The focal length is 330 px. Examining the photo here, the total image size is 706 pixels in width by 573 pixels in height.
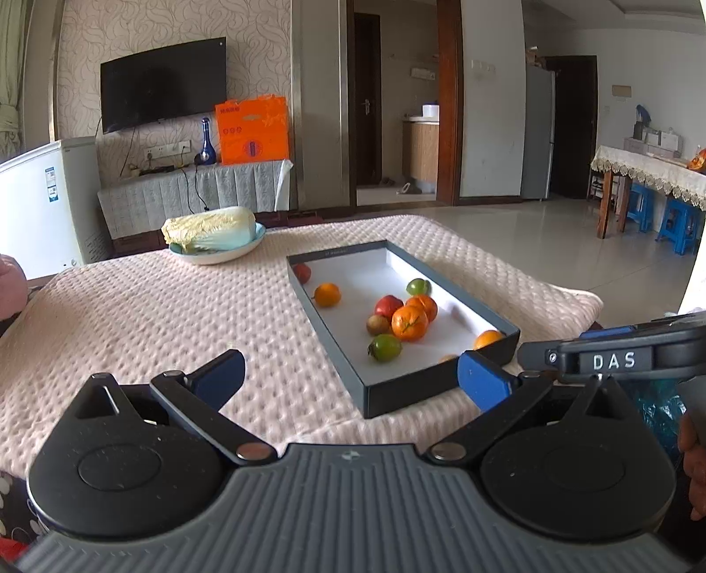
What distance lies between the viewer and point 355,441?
0.760 feet

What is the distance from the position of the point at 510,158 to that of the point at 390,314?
3.09 meters

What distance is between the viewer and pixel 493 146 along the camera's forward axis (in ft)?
8.81

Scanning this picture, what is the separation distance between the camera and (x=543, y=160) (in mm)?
2961

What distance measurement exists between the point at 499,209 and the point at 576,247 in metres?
0.95

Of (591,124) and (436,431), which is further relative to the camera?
(591,124)

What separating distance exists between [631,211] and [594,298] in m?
3.30

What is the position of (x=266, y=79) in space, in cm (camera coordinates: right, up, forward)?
(-58.9, 135.6, 192.1)

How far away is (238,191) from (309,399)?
1740mm

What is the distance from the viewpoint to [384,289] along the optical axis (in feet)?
1.55

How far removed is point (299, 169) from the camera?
2228mm

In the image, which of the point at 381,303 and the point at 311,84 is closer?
the point at 381,303

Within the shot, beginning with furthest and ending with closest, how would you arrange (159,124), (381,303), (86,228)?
(159,124), (86,228), (381,303)

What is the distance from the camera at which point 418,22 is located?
118.37 inches

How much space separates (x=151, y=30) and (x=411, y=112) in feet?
9.61

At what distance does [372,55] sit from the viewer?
307.6 centimetres

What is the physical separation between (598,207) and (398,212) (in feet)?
8.68

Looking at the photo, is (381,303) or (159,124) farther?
(159,124)

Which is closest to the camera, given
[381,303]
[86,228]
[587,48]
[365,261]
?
[381,303]

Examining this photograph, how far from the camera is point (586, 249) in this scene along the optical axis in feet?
6.41

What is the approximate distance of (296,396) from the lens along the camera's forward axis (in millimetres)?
291

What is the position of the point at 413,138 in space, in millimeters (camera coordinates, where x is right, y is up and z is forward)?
(680, 1527, 3394)

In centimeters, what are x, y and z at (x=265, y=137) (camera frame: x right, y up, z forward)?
(-48.8, 78.8, 171.1)
